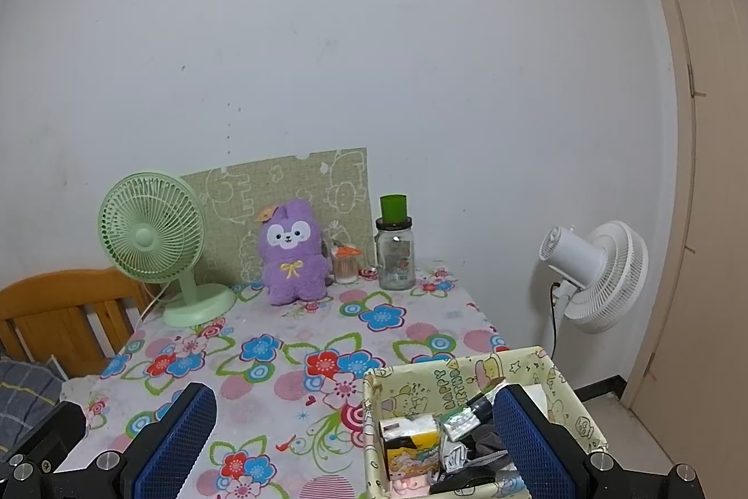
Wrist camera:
Suppose a fan blew on the green fan from the side that faces away from the centre of the picture. Which way would it get pushed, left or right?
right
To centre the green fan in the photo, should the camera be panned left or right?
left
